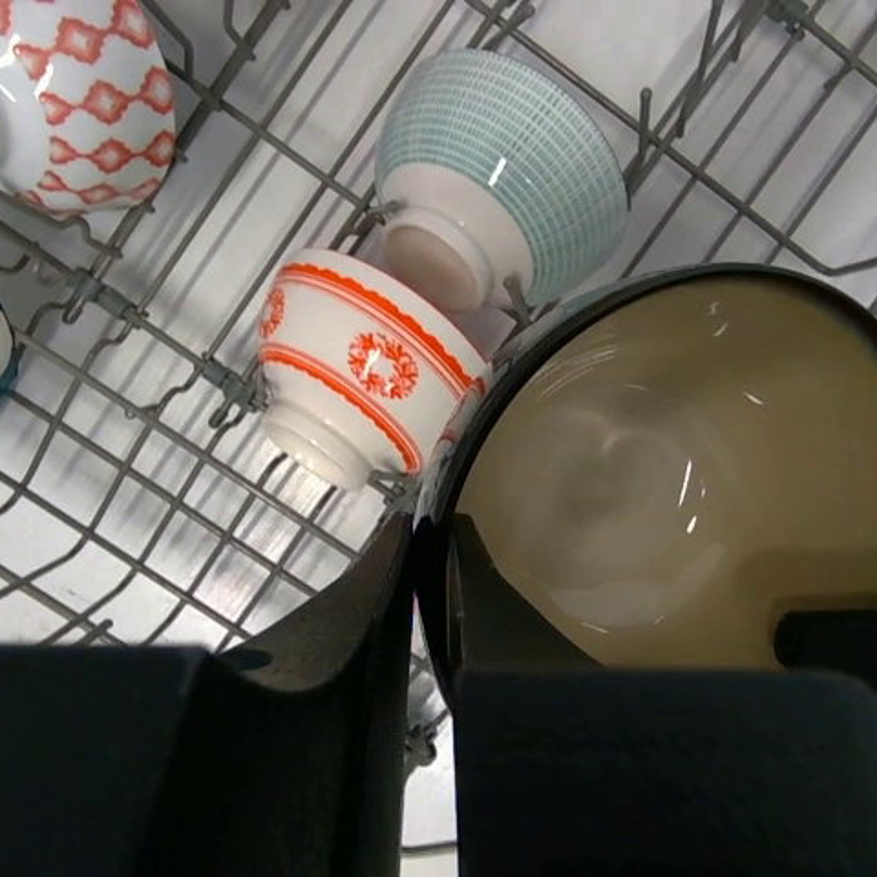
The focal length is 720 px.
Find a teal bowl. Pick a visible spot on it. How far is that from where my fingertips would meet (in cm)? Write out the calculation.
Where the fingertips would meet: at (433, 528), depth ~ 14.9 cm
Teal bowl: at (497, 174), depth ~ 25.4 cm
Ahead = object depth - fingertip depth = 25.4 - 14.9 = 10.5 cm
Right of the fingertips ~ 1.9 cm
Down from the fingertips ~ -11.3 cm
Straight-line distance = sqrt(ahead**2 + right**2 + down**2) = sqrt(10.5**2 + 1.9**2 + (-11.3)**2) = 15.5 cm
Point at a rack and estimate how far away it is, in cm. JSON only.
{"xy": [121, 510], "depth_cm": 36.9}
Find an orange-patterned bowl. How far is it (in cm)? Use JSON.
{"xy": [368, 369], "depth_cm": 25.8}
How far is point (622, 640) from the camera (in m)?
0.20
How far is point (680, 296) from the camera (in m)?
0.16
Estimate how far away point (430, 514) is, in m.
0.13
